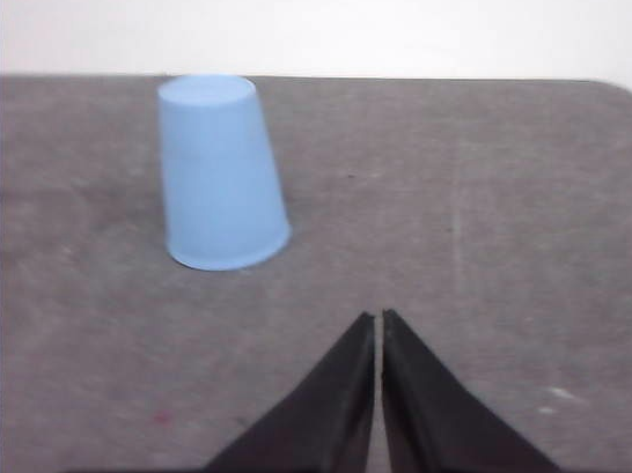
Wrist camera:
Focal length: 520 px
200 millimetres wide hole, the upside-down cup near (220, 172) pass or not Yes.
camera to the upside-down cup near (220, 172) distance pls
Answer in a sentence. In this image, the depth of the upside-down cup near (220, 172) is roughly 318 millimetres.
